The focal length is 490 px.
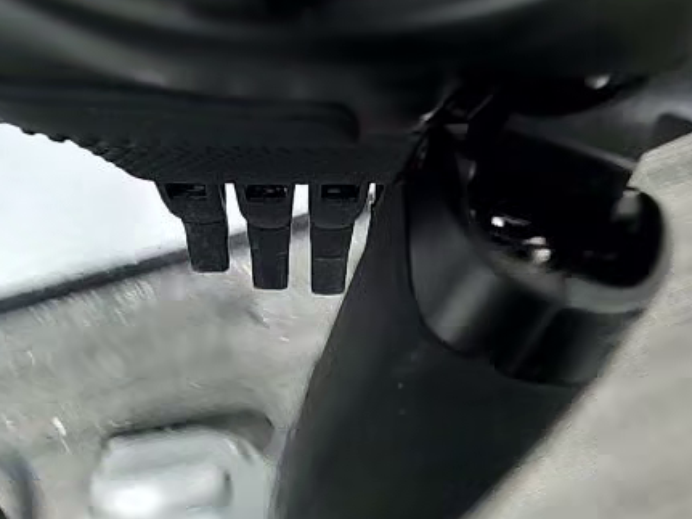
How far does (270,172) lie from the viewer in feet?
0.260

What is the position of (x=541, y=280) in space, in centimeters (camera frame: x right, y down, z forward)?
(2.5, 0.3, 6.3)

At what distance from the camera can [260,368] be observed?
60.5 centimetres

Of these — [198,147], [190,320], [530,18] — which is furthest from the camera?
[190,320]

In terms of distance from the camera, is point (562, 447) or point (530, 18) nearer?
point (530, 18)

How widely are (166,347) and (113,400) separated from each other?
0.287ft

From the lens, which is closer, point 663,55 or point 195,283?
point 663,55

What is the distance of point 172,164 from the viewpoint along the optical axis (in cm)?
7.8

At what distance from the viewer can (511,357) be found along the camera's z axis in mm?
68

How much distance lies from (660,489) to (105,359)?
75.6 centimetres

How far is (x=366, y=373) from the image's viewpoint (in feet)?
0.269

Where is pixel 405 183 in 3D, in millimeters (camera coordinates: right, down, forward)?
(8, -10, 68)

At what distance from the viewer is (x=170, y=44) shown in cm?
5.2

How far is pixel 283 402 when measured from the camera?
1.976 ft

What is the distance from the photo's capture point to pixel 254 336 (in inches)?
24.05

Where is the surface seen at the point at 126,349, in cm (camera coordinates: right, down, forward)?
(-27.2, 11.1, 58.5)

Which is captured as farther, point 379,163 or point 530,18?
point 379,163

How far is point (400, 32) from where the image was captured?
2.01 inches

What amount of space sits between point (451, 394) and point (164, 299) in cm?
58.2

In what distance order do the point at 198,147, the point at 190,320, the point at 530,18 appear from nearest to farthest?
the point at 530,18 → the point at 198,147 → the point at 190,320

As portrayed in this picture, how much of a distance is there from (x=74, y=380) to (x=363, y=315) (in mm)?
609

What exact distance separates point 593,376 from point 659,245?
0.069ft

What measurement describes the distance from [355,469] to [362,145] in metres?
0.059
